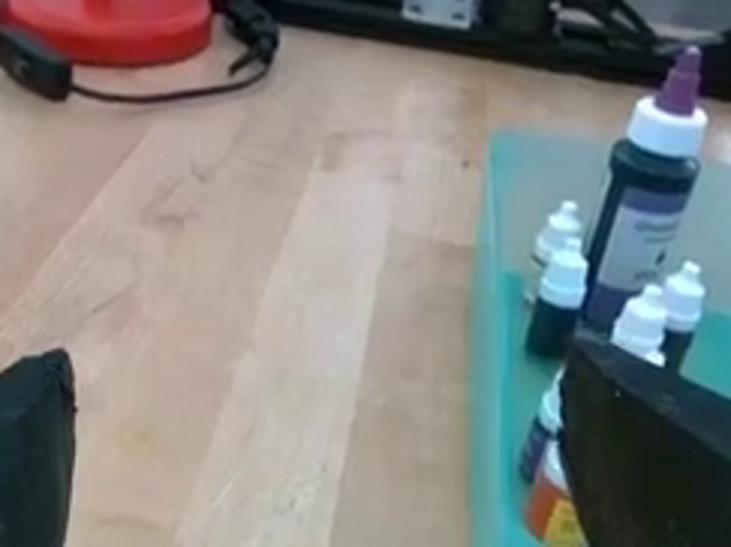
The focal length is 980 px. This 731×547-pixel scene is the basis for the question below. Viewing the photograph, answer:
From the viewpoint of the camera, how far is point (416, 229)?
0.480 metres

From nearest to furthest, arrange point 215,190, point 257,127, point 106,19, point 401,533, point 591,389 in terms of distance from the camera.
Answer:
point 591,389, point 401,533, point 215,190, point 257,127, point 106,19

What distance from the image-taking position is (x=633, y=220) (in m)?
0.391

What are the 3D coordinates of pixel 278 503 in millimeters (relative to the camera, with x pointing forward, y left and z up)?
(311, 28, -72)

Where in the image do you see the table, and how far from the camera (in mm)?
[317, 434], 343 mm

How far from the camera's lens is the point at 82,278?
398 millimetres

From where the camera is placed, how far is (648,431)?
3.64 inches

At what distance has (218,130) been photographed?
0.542m

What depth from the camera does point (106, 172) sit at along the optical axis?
0.479m

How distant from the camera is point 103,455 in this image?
313mm

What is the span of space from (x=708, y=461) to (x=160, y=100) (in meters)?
0.511

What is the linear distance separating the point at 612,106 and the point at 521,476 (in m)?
0.386

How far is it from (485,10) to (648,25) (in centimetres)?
12.4

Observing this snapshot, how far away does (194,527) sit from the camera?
11.59 inches

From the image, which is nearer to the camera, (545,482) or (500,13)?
(545,482)

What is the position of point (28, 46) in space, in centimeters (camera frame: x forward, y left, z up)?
(54.2, 19.7, 13.3)

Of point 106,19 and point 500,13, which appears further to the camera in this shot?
point 500,13

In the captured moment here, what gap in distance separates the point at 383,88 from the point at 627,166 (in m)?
0.278
